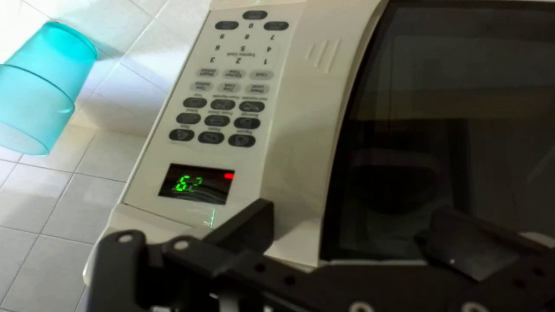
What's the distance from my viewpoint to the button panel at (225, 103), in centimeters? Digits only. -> 19.2
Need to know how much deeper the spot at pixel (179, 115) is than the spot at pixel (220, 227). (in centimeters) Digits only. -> 7.7
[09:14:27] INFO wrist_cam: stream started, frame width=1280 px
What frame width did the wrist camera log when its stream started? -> The log gives a frame width of 1280 px.
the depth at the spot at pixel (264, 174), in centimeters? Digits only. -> 15.1
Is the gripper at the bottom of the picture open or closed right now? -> The gripper is open, with a clear gap between its black fingers.
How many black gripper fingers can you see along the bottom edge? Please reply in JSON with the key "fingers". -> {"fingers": 2}
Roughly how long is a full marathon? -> About 42 kilometres
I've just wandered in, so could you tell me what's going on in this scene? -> The view shows the front of a cream-coloured microwave, turned almost upside down in the picture, with a keypad, a green lit display and a dark door. Off to the left there is see-through turquoise plasticware against pale tiles.
